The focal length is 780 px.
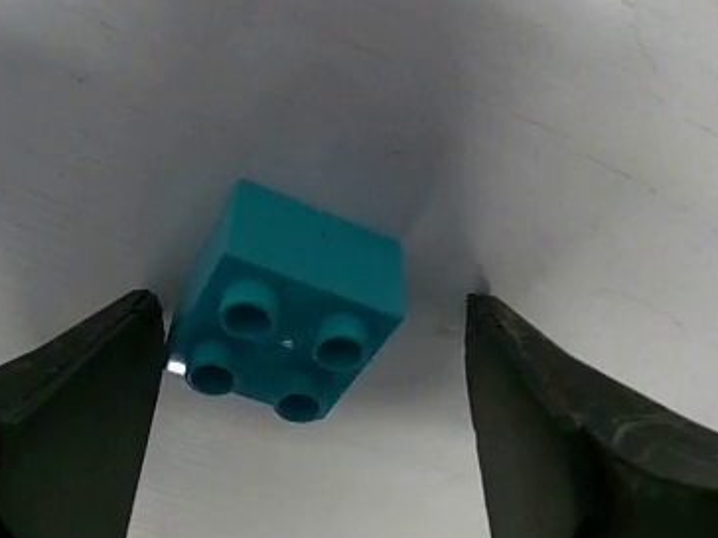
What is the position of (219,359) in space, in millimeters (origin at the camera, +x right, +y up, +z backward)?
(-23, -15, -126)

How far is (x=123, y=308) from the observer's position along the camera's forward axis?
131mm

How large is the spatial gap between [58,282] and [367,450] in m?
0.079

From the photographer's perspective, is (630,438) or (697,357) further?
(697,357)

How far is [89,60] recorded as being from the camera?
0.372ft

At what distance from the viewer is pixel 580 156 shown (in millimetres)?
125

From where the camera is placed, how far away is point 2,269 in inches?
5.62

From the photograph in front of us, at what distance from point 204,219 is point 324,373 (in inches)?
1.33

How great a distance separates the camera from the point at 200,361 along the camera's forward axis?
126 millimetres

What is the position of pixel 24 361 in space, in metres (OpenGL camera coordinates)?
(-0.045, -0.013, -0.104)

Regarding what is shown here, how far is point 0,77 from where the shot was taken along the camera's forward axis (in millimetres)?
115

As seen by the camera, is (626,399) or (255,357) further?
(255,357)

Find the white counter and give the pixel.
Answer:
(671, 40)

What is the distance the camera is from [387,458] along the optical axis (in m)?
0.183

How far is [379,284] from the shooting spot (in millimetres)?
127

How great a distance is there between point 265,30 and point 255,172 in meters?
0.025

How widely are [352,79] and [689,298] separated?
7.8 centimetres

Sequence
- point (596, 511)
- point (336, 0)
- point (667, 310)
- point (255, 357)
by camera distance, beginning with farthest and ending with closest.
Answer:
point (667, 310) > point (255, 357) > point (336, 0) > point (596, 511)
